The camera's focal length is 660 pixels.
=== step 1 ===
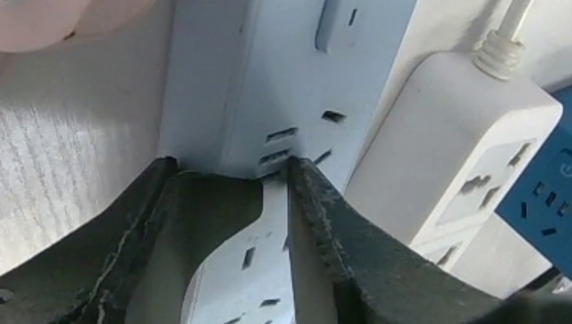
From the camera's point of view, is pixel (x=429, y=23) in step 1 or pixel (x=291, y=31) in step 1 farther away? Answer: pixel (x=429, y=23) in step 1
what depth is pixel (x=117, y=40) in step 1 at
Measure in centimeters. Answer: roughly 12.8 cm
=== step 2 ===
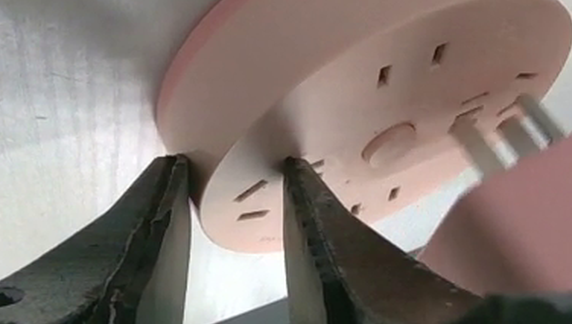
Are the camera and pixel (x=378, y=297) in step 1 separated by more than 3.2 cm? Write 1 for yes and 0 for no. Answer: 1
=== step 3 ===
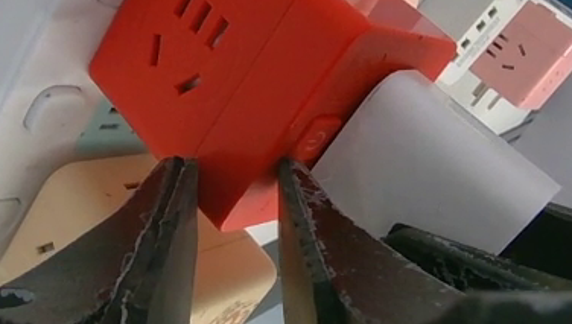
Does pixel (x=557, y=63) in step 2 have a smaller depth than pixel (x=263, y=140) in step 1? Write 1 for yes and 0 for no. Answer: 0
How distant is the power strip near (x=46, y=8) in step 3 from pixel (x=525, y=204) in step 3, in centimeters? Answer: roughly 11.4 cm
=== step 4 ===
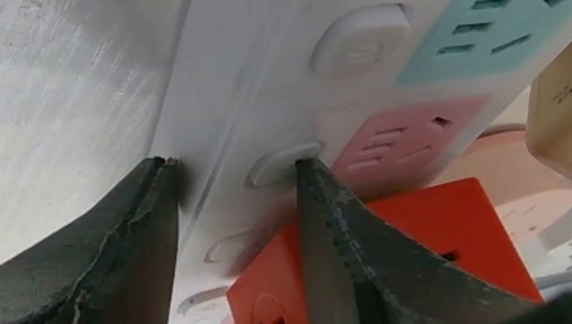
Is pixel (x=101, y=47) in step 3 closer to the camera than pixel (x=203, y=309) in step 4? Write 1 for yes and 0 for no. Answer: 1
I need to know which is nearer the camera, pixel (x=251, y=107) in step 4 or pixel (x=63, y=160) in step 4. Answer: pixel (x=251, y=107) in step 4
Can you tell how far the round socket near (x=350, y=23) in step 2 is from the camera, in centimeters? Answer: roughly 12.2 cm
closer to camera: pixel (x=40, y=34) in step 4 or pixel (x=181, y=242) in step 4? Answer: pixel (x=40, y=34) in step 4
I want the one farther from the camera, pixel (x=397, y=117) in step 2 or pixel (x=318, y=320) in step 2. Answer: pixel (x=397, y=117) in step 2
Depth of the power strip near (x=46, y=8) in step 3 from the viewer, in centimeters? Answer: roughly 14.6 cm
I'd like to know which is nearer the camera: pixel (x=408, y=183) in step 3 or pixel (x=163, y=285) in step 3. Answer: pixel (x=163, y=285) in step 3
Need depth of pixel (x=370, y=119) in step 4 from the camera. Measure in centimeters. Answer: roughly 13.7 cm
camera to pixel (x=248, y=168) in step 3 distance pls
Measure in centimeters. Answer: roughly 14.7 cm
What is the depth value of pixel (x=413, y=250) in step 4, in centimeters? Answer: roughly 9.3 cm
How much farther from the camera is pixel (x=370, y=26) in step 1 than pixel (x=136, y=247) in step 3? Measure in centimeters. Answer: 3.9 cm
